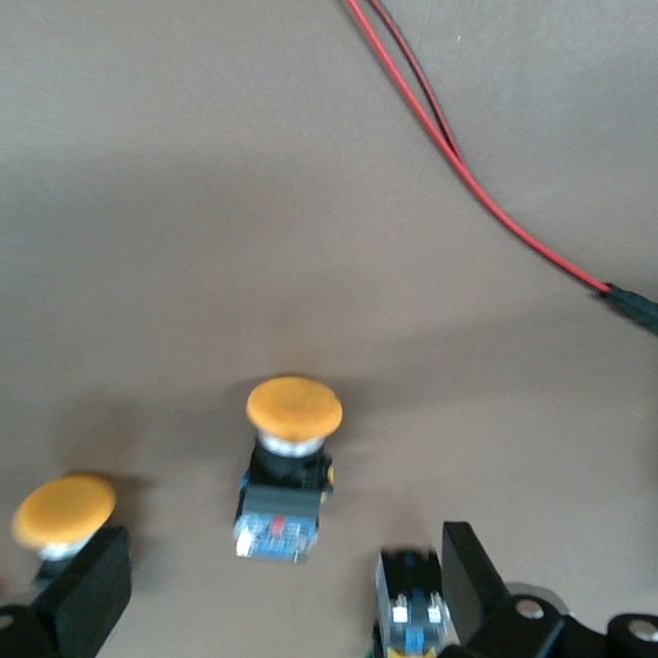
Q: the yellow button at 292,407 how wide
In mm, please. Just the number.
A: 38
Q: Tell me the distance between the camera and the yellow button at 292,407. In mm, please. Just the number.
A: 213
